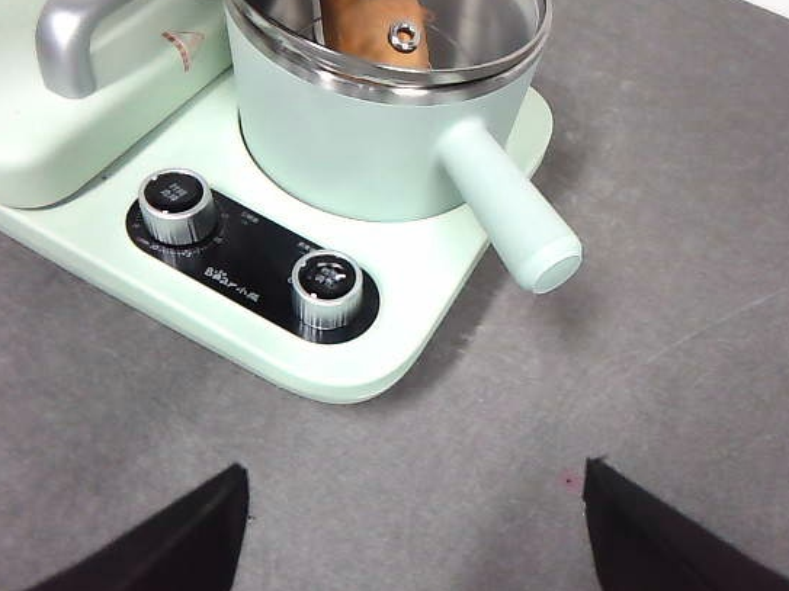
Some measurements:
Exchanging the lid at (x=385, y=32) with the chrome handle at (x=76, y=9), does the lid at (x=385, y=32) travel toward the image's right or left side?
left

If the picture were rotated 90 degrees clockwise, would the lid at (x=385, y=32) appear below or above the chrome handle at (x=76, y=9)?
below

